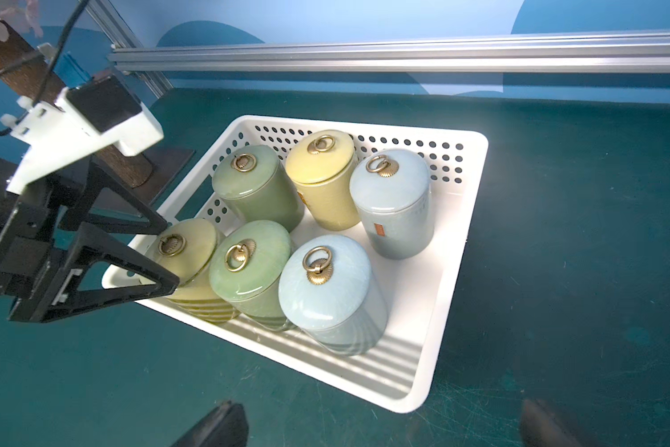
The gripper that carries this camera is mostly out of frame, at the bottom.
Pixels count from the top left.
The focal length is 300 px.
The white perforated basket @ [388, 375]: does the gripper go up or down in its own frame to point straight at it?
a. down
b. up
a

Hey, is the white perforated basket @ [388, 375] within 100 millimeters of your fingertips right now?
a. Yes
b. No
b

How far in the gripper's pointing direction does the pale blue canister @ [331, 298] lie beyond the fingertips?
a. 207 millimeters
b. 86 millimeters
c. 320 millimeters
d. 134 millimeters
d

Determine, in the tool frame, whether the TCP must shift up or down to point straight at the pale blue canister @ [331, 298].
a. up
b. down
b

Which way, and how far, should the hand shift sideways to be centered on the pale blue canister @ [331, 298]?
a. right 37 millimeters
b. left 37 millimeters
b

